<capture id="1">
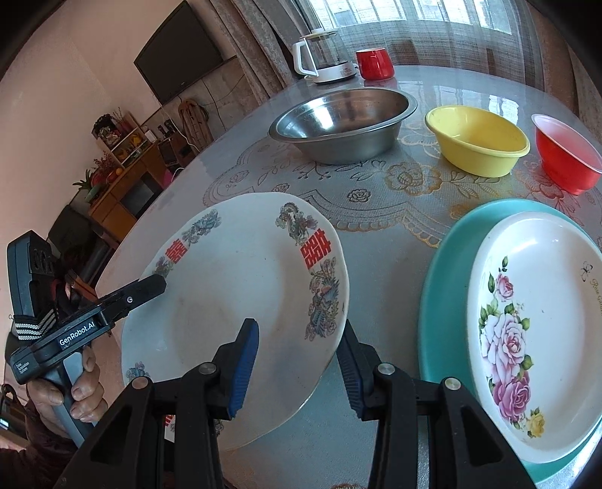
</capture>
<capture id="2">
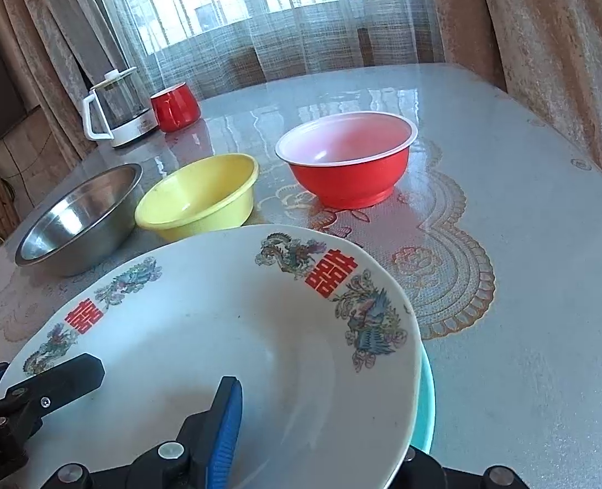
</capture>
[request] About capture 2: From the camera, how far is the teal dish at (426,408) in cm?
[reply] It's 12.5cm away.
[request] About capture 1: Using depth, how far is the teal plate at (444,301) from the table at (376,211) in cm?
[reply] Straight line: 9.7cm.
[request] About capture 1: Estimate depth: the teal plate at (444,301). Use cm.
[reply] 11.3cm, roughly.
